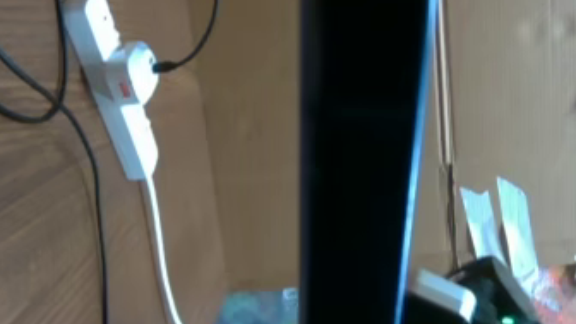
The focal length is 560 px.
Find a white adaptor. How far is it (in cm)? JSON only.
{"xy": [122, 79], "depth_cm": 53.0}
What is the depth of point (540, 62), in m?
0.983
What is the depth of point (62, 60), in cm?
49.7
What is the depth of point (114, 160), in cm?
58.7
